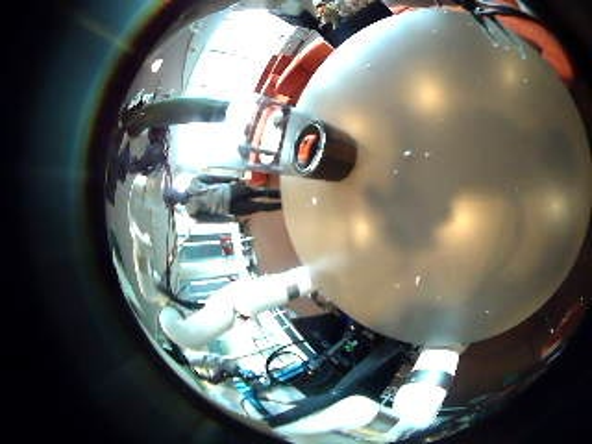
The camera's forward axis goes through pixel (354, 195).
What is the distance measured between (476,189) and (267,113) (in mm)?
303

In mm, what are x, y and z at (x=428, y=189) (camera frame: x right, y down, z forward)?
(111, -9, 197)

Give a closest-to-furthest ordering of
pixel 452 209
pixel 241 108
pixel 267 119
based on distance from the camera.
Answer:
pixel 241 108
pixel 267 119
pixel 452 209

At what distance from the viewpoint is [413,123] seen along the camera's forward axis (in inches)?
8.31

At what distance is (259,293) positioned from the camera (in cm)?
28.0

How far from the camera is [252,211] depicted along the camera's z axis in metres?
1.326

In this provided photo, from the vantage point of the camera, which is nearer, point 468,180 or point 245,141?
point 245,141

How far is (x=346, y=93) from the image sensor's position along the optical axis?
31.2cm

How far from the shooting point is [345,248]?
0.298m

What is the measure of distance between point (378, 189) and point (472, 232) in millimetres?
168

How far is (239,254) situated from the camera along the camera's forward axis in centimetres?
377.2

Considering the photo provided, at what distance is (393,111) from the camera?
235mm

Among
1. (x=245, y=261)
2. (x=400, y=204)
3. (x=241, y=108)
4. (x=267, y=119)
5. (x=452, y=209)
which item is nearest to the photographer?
(x=241, y=108)

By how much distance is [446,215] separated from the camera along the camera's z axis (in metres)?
0.178

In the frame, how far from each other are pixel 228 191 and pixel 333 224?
1.499 meters

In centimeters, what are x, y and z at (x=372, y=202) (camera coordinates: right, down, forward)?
(3.3, 1.3, 25.8)

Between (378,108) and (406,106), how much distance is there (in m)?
0.061

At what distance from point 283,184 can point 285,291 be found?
374 millimetres

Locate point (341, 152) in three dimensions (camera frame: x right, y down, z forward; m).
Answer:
(-0.026, -0.080, 0.251)

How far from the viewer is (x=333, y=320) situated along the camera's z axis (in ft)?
1.410

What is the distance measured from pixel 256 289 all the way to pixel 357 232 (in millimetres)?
333

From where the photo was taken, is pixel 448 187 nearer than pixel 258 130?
No

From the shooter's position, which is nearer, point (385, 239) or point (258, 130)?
point (258, 130)
